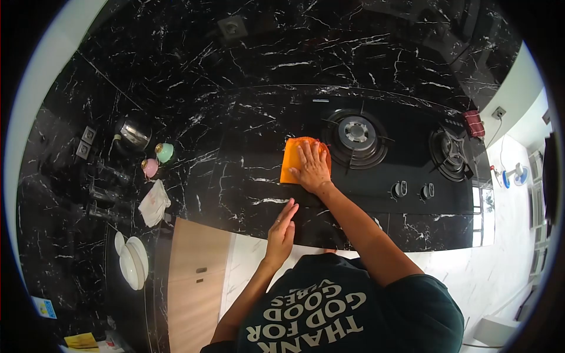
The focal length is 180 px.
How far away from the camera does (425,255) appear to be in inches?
39.85

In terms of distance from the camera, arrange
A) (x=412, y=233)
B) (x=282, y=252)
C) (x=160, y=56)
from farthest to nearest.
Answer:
(x=160, y=56) > (x=412, y=233) > (x=282, y=252)

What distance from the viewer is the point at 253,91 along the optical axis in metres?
0.707

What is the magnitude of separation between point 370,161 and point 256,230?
16.07 inches

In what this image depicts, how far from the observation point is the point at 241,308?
0.319 metres

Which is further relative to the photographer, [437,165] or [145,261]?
[145,261]

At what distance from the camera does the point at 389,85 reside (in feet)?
1.804

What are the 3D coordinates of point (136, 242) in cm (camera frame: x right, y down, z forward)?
(-65.8, 29.0, 58.1)

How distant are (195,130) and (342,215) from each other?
2.240 feet

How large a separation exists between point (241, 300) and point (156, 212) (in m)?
0.524

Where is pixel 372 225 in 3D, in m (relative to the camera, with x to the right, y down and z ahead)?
(0.192, 0.098, 0.340)

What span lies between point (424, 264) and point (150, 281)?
1850mm

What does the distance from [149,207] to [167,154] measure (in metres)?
0.255

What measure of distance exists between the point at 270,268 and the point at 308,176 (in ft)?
0.863

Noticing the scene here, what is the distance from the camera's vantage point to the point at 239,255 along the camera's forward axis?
1.389m

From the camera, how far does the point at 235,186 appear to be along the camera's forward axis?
23.13 inches

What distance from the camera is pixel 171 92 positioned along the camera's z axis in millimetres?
820

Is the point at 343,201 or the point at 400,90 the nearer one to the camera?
the point at 343,201

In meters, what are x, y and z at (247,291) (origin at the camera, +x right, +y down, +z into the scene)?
(-0.077, 0.257, 0.347)

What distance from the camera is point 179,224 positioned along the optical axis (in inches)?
30.10

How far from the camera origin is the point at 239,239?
1366mm

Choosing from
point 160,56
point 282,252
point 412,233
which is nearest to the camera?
point 282,252

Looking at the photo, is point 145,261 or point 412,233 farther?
point 145,261
